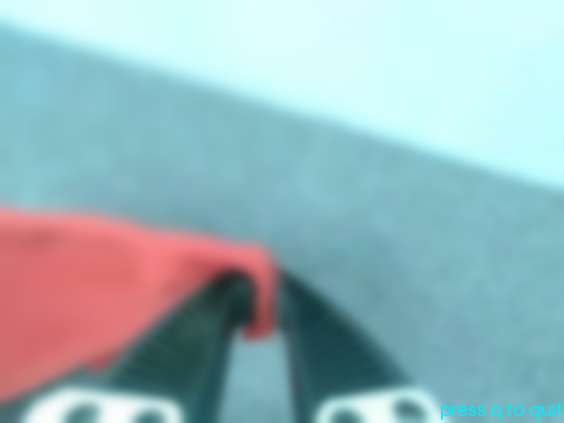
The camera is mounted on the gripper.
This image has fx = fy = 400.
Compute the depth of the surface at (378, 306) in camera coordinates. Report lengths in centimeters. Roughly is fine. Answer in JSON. {"result_cm": 42}
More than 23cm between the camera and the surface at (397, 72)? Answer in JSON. {"result": true}
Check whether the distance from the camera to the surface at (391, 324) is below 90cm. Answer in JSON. {"result": true}
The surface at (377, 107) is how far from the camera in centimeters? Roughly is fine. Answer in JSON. {"result_cm": 49}
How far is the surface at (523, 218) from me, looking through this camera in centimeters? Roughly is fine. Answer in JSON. {"result_cm": 53}
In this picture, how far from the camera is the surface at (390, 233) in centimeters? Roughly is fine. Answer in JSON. {"result_cm": 47}
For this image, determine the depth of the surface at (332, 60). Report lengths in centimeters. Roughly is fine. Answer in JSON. {"result_cm": 44}
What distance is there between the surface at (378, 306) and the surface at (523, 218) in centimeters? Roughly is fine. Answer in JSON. {"result_cm": 26}
